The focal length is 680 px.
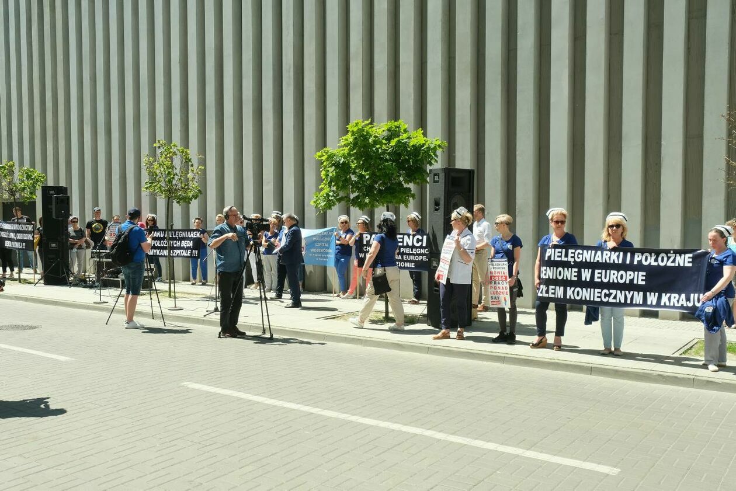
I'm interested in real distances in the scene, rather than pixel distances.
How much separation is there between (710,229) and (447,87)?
6779mm

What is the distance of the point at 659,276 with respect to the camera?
362 inches

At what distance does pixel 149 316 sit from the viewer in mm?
14141

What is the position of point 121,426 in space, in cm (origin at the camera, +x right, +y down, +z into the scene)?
(-222, 163, 615)

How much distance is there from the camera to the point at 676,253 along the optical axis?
9078 millimetres

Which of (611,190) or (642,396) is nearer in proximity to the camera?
(642,396)

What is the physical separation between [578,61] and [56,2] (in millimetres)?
21106

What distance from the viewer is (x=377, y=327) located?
1220 centimetres

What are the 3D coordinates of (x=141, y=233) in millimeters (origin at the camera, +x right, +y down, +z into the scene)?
(-4106, -222, 12367)

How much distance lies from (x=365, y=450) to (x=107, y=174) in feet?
71.9

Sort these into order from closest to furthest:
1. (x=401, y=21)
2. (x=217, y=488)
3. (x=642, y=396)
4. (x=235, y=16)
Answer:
(x=217, y=488) < (x=642, y=396) < (x=401, y=21) < (x=235, y=16)

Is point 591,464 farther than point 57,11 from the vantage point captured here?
No

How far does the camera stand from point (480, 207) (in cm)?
1288

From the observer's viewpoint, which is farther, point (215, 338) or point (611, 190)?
point (611, 190)

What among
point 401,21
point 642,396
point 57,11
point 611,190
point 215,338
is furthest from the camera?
point 57,11

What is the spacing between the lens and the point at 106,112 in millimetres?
24578

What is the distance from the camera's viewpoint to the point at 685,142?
13328mm

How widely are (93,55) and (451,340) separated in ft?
65.9

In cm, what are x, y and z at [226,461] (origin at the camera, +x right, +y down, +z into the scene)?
(-109, 167, 527)

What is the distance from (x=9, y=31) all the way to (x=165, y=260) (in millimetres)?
13592

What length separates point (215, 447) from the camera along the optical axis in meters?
5.61

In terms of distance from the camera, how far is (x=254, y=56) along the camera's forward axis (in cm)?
2017

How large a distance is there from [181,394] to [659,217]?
33.8ft
